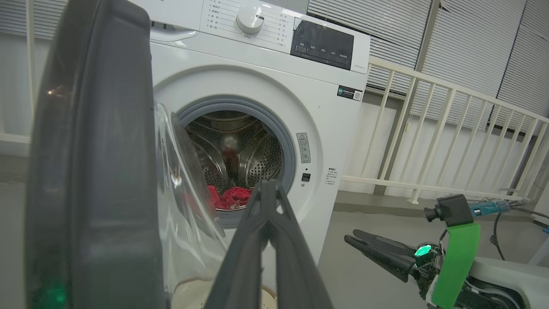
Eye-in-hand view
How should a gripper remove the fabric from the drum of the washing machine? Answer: Grasp it firmly and pull gently
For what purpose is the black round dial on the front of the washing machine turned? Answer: The round dial on the front of the washing machine is white, not black.
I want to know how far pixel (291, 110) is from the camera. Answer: The z-distance from the camera to pixel (291, 110) is 48.5 cm.
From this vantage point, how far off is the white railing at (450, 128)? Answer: The white railing at (450, 128) is at a depth of 152.0 cm.
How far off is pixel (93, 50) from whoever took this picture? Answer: The depth of pixel (93, 50) is 10.6 cm.
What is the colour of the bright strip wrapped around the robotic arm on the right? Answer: Green
